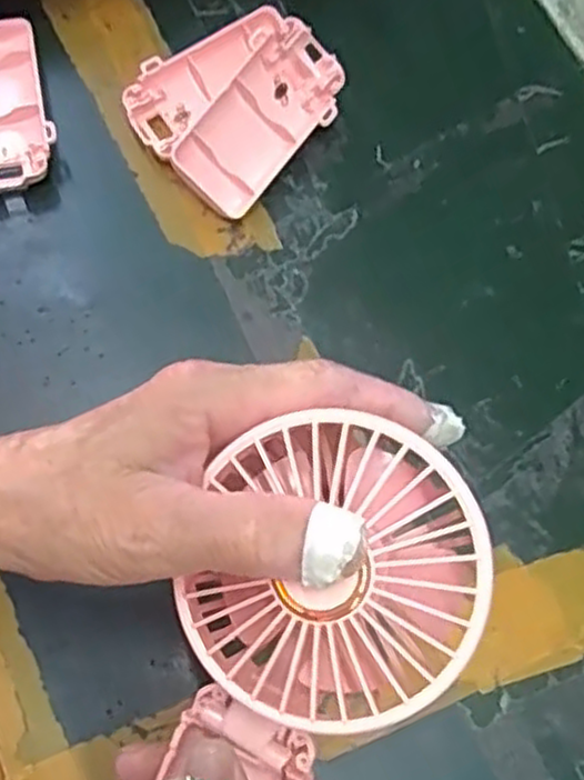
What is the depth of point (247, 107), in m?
0.386
